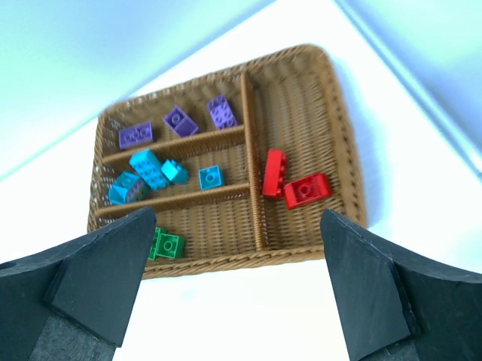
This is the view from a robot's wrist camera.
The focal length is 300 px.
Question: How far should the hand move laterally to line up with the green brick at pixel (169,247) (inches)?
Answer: 4.4 inches left, more or less.

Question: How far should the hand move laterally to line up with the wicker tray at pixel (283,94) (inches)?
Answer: 2.4 inches right, more or less.

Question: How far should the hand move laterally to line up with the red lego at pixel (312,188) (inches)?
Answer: 3.5 inches right, more or less.

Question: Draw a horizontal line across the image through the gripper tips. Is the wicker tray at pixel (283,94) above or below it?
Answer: In the image, the wicker tray at pixel (283,94) is above the gripper tips.

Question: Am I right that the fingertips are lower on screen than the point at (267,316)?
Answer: No.

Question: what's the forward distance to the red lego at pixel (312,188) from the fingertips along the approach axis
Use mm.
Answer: Close to 159 millimetres.

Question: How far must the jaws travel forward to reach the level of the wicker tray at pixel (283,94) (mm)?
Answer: Still 318 millimetres.

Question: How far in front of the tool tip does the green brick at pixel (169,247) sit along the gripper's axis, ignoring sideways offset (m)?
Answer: Around 0.122 metres to go.

